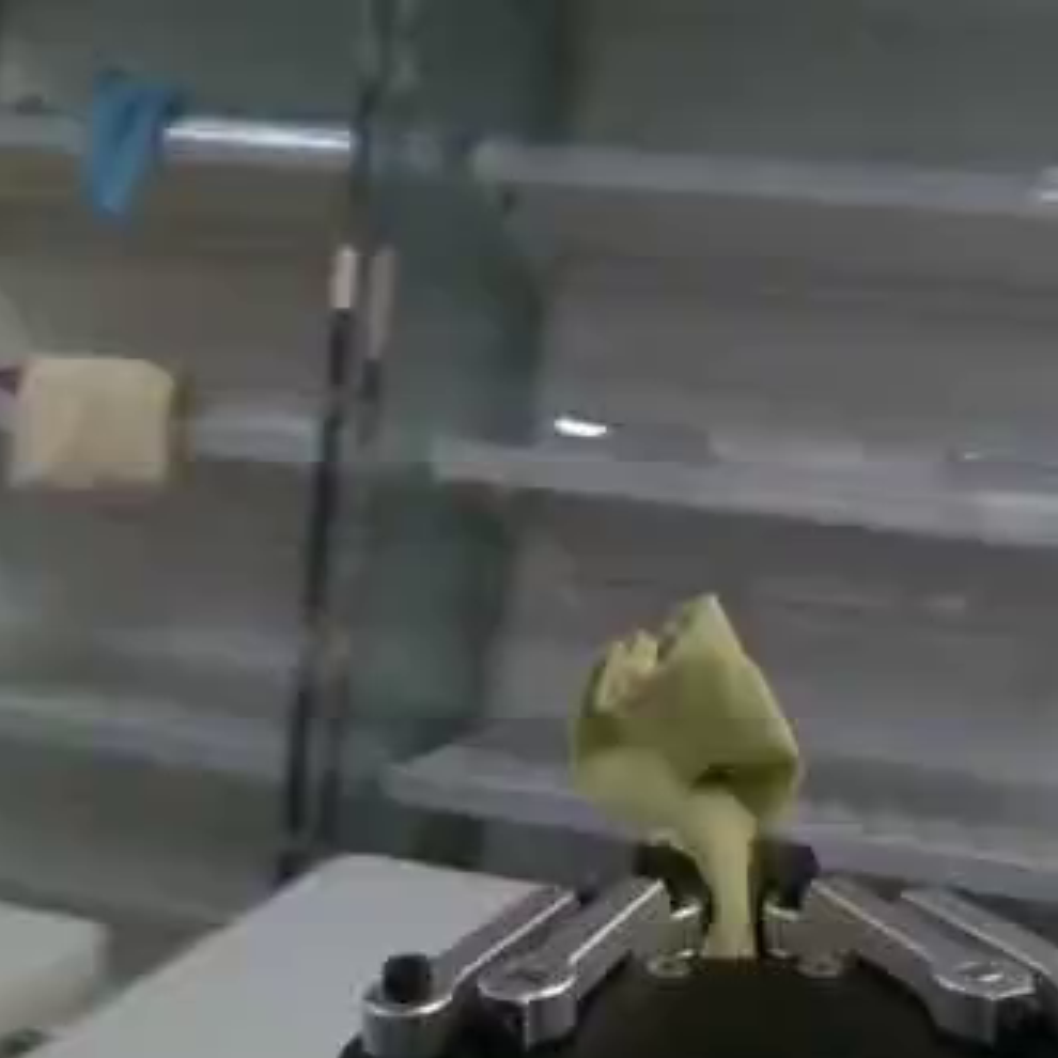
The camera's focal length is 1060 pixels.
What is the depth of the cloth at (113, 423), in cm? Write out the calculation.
Physical size ≈ 18.8 cm
Edge pixels: (14, 423), (171, 423)
Size in the image = 171 - 14 = 157 px
Distance from the camera = focal length * physical size / size in the image = 1060 * 18.8 / 157 = 126.9 cm
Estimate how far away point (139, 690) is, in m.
1.387
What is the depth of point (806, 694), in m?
1.468
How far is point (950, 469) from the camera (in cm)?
145.7
